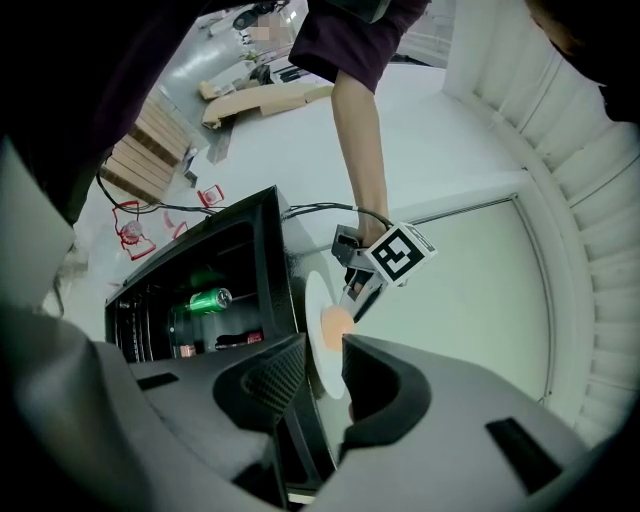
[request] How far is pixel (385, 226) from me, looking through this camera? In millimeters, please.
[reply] 219 millimeters.
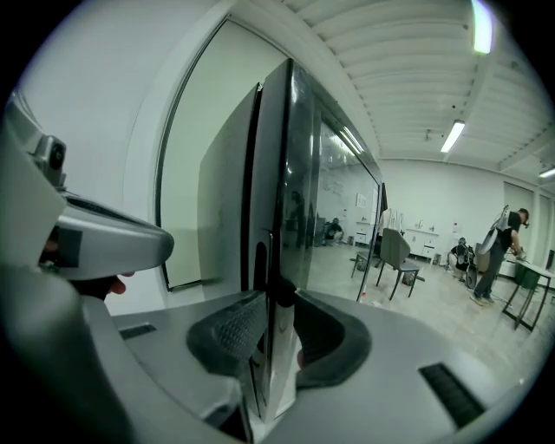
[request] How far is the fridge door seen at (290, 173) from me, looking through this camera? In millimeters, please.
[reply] 93 millimeters.
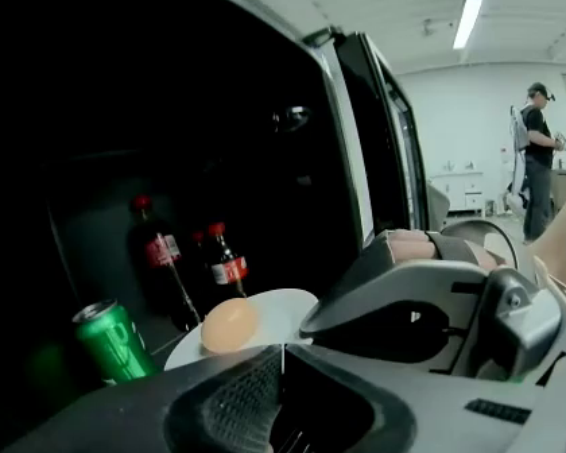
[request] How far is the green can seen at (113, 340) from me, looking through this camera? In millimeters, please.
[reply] 151 millimeters.
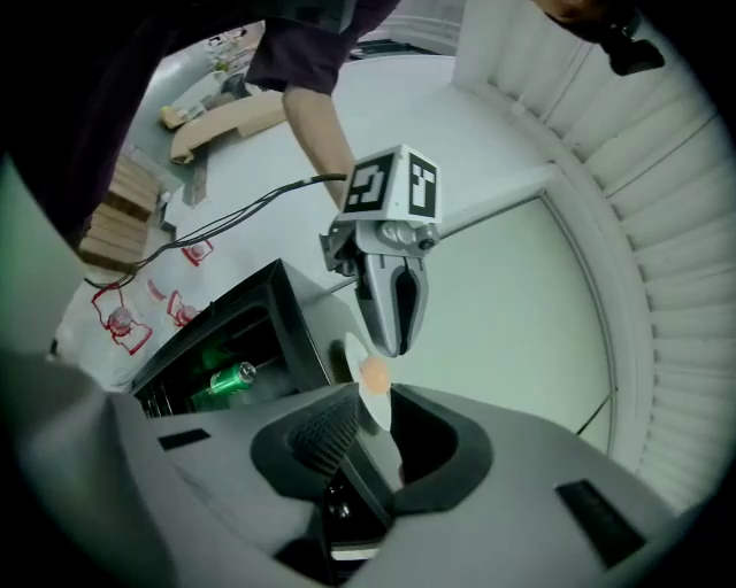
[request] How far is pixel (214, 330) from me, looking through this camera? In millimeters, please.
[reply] 168 millimeters.
